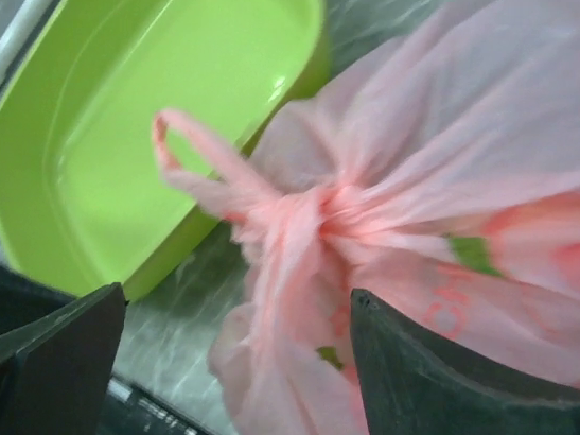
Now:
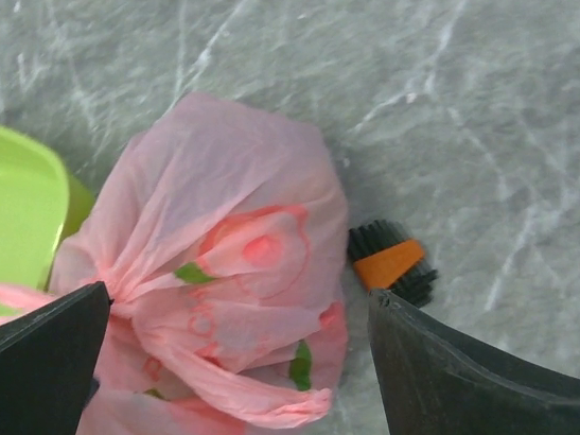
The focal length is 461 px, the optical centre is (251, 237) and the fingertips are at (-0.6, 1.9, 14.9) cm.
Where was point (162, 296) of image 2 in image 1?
[409, 258]
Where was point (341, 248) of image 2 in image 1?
out of view
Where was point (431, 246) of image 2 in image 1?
out of view
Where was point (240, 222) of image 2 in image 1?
[571, 204]
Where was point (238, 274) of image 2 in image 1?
[536, 285]
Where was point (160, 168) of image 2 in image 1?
[491, 73]
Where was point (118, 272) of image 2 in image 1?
[369, 200]
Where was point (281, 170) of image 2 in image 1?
out of view
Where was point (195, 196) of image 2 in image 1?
[535, 144]
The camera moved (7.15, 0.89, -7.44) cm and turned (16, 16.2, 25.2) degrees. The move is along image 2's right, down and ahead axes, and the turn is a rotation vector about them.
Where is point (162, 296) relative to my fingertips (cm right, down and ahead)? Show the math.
In image 1: (409, 258)
Lens distortion: small
Without the rotation = (409, 258) rotated by (-16, -16.2, -25.2) degrees = (301, 342)
Shift in x = 301 - 162 = 139 px
Pixels from centre = 301 - 251 = 50 px
Depth = (focal length × move right - pixels from centre × move ahead) / shift = (461 × 7.15 - 50 × (-7.44)) / 139 = (3296.15 - (-372)) / 139 = 3668.15 / 139 = 26.4 cm
Right of the camera = (x - centre x) × depth / focal length = (162 - 251) × 26.4 / 461 = -5.1 cm
Down from the camera = (y - centre y) × depth / focal length = (296 - 237) × 26.4 / 461 = 3.4 cm
From the fingertips = (right, down, depth) - fingertips = (-5.1, 3.4, 26.4) - (-0.6, 1.9, 14.9) = (-4.5, 1.5, 11.5) cm
Between the fingers? no
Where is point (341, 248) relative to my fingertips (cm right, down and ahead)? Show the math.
In image 1: out of view, so can't triangulate
Depth by eye ≈ 31.0 cm
Right of the camera = (x - centre x) × depth / focal length = (341 - 251) × 31.0 / 461 = 6.1 cm
Down from the camera = (y - centre y) × depth / focal length = (248 - 237) × 31.0 / 461 = 0.7 cm
From the fingertips = (right, down, depth) - fingertips = (6.1, 0.7, 31.0) - (-0.6, 1.9, 14.9) = (6.7, -1.2, 16.1) cm
Between the fingers? no
